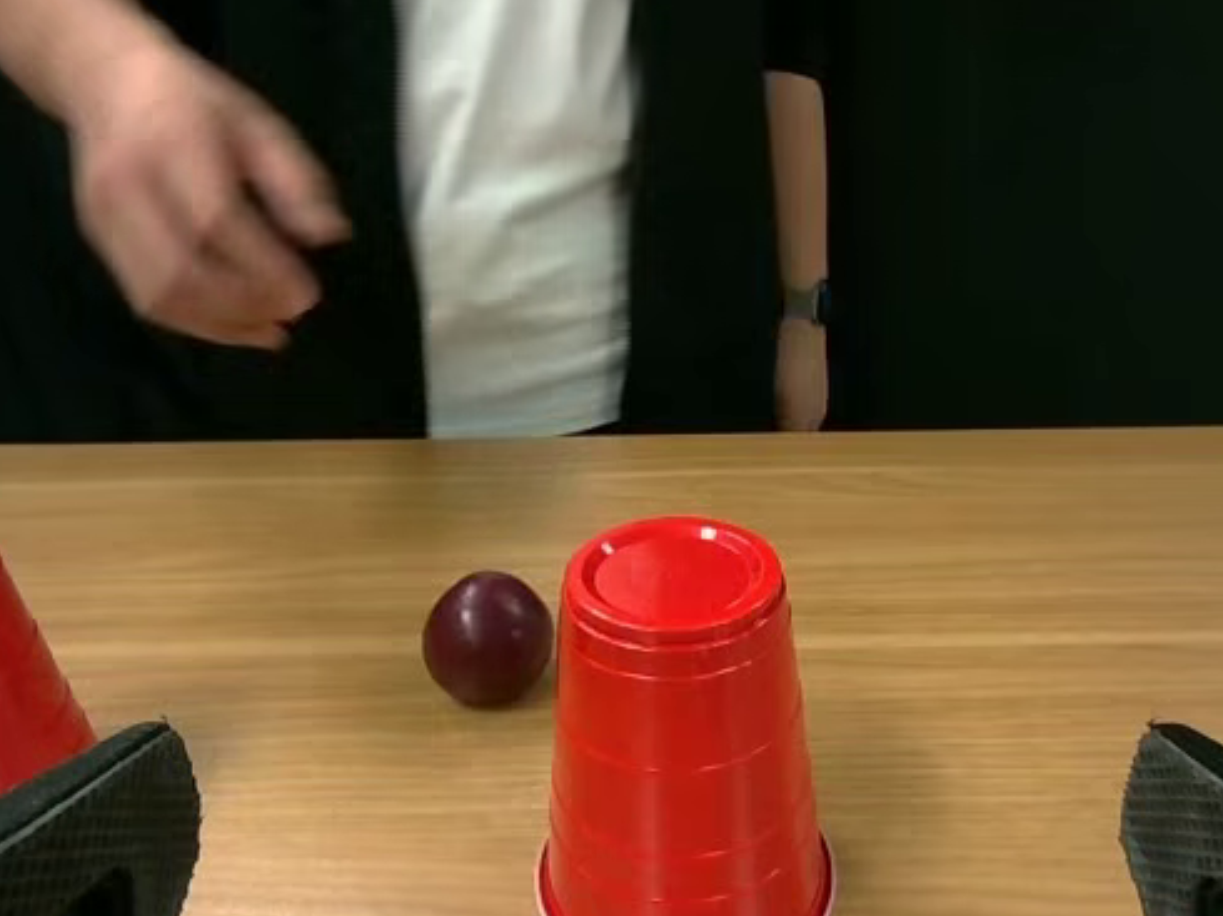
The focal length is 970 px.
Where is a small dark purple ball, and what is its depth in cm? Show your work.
Position in the image: (487, 642)
Edge pixels: (443, 690), (538, 594)
Span in the image = sqrt((538 - 443)^2 + (690 - 594)^2) = 135 px
Physical span: about 5.2 cm
Depth = focal length * physical span / span in the image = 970 * 5.2 / 135 = 37.4 cm
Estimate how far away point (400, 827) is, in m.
0.333
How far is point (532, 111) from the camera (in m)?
0.615
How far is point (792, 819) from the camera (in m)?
0.275
